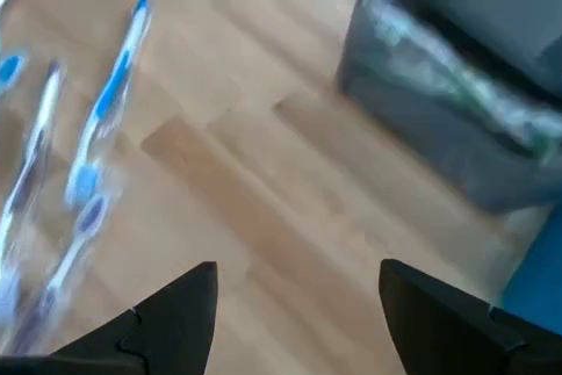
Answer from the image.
Is the gripper to the left of the toothbrush at (85, 172) in the image? (Y/N)
N

How far does the arm still need to advance before the fingertips are even with the toothbrush at (85, 172) in millimeters? Leave out the unit.
138

